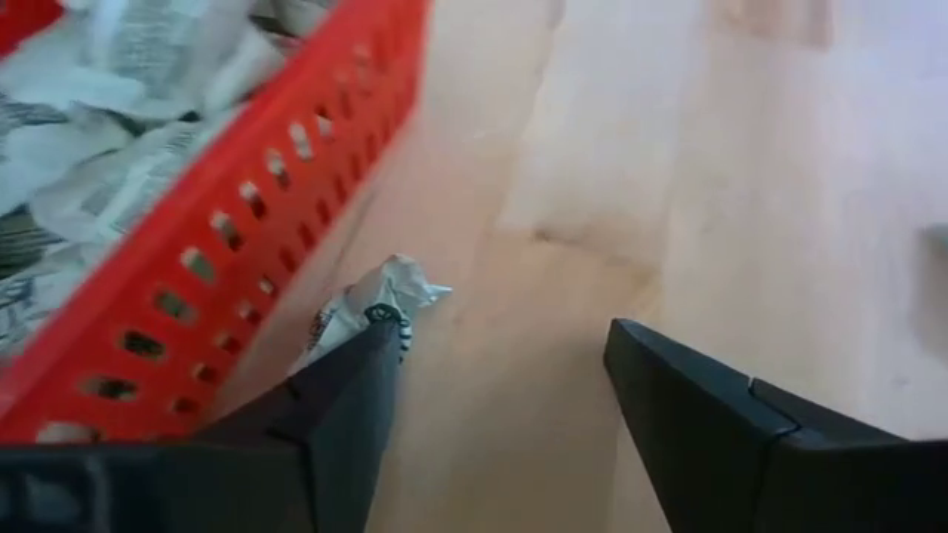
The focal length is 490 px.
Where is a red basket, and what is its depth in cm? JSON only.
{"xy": [163, 356], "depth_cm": 9.1}
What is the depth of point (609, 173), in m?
0.138
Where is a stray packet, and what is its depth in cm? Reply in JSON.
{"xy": [393, 290], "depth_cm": 11.4}
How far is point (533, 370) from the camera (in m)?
0.114
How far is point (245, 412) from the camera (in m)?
0.065
